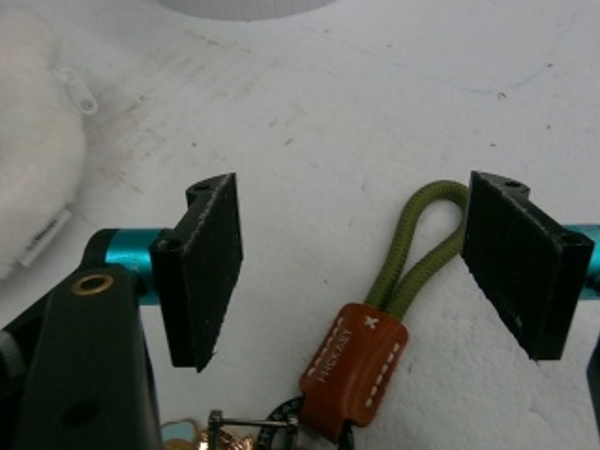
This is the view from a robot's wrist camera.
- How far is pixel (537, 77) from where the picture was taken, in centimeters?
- 19.5 cm.
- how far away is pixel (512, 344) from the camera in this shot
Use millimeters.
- 128 mm.
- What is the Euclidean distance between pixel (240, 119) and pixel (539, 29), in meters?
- 0.170 m.
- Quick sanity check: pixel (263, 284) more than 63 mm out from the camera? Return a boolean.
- True
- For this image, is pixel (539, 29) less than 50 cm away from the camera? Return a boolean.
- True
